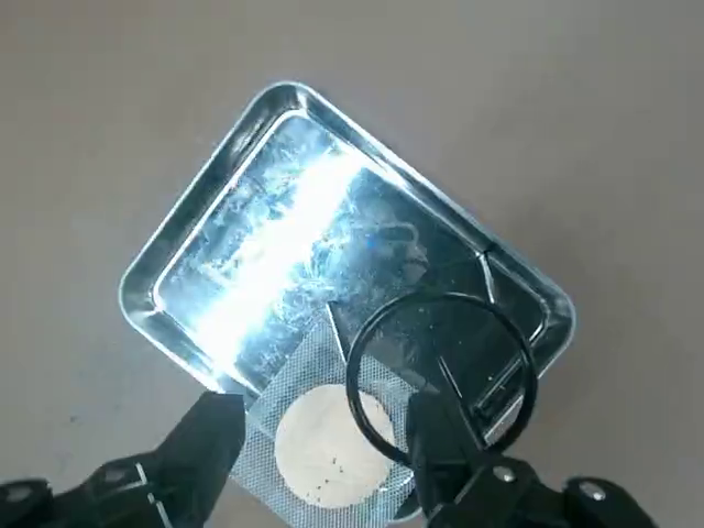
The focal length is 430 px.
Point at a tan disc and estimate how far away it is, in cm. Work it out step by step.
Pixel: (328, 464)
Endpoints: (293, 401), (357, 503)
Size in the image = sqrt((357 - 293)^2 + (503 - 401)^2) = 120 px
True size: about 8.2 cm
Distance from the camera = focal length * true size / size in the image = 430 * 8.2 / 120 = 29.4 cm
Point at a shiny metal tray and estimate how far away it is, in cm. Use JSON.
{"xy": [304, 224], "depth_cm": 30.5}
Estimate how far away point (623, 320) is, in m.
0.29
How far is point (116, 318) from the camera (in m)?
0.32
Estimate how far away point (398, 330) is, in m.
0.30
